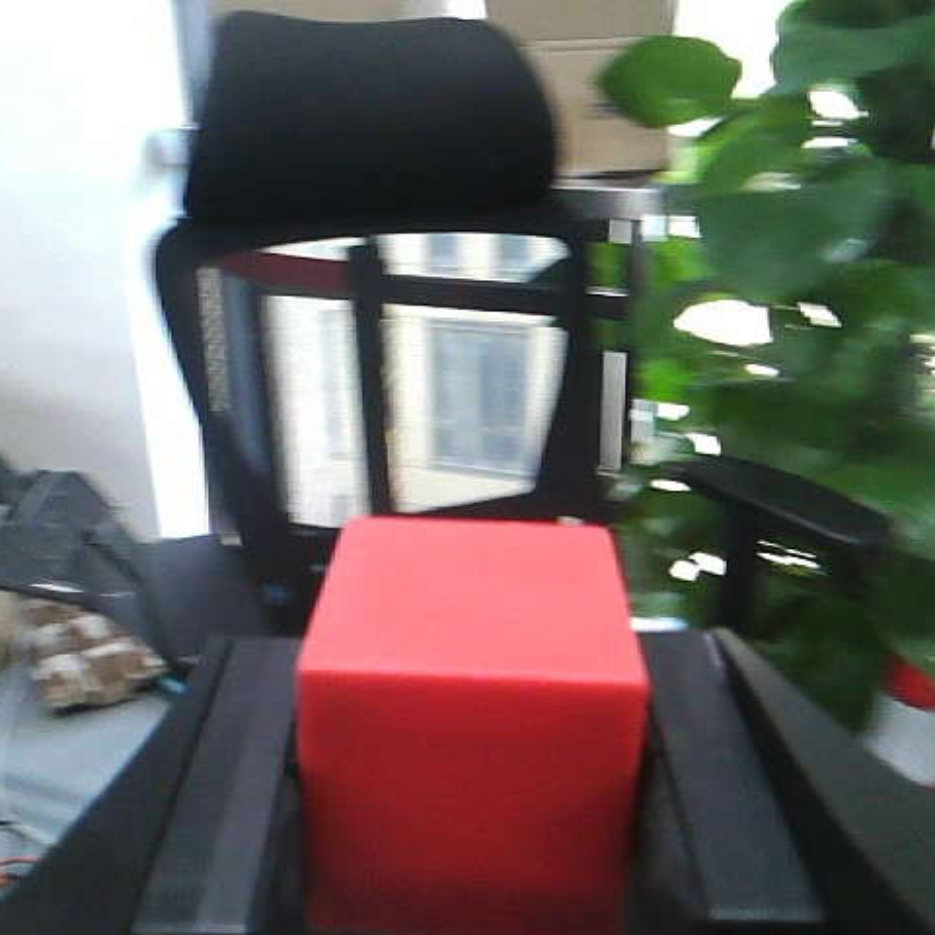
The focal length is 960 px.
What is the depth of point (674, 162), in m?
1.241
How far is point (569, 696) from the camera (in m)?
0.083
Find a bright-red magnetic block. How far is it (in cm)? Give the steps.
Position in the image: (472, 682)
Edges: (299, 726), (643, 726)
Size in the image = 643 − 299 = 344 px
Actual size ≈ 3.0 cm
Distance from the camera = focal length × actual size / size in the image = 960 × 3.0 / 344 = 8.4 cm
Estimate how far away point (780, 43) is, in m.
0.955
